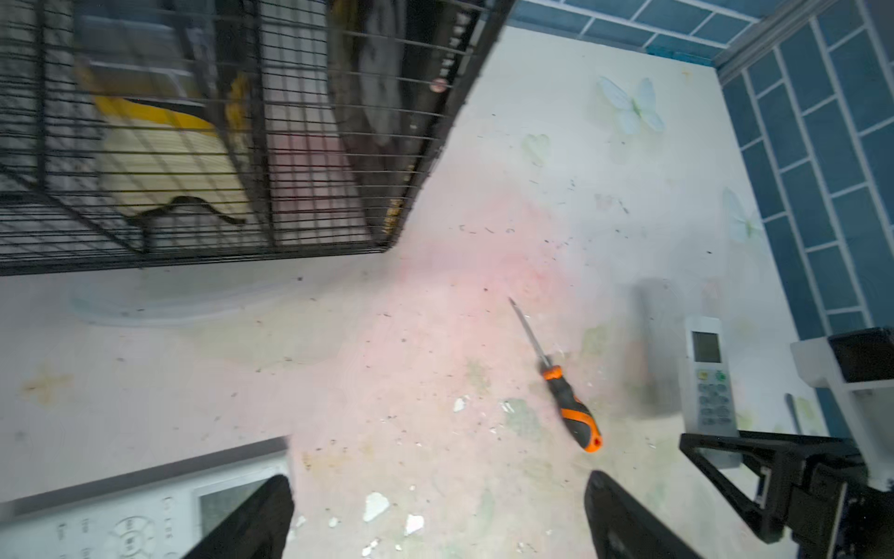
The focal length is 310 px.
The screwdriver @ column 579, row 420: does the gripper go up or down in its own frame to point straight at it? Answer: down
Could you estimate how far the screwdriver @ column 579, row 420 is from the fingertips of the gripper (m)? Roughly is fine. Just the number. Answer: 0.24
